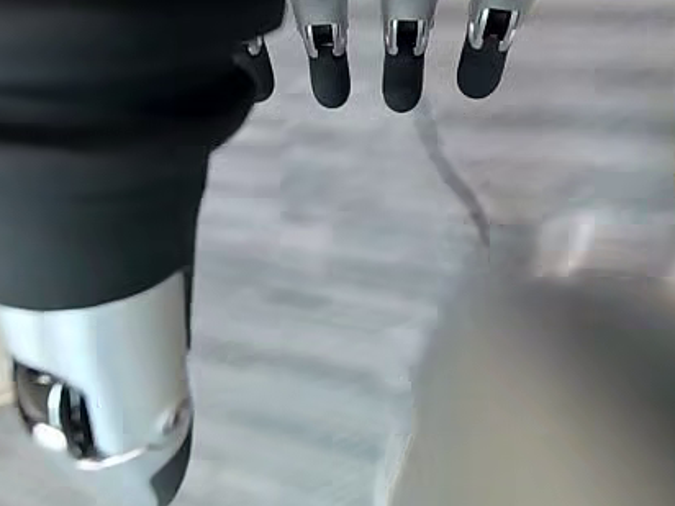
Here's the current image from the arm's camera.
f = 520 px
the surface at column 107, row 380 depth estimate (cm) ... 6.6
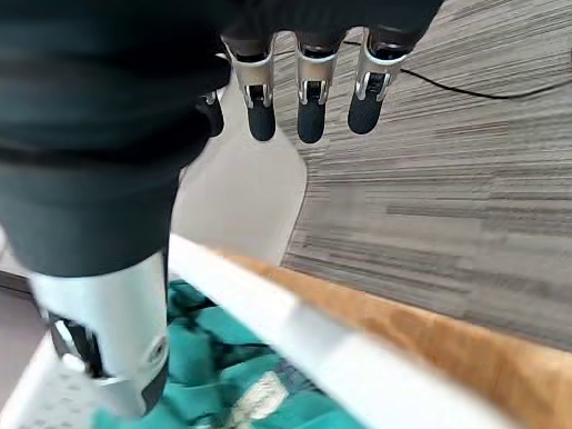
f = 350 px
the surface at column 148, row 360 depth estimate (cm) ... 7.6
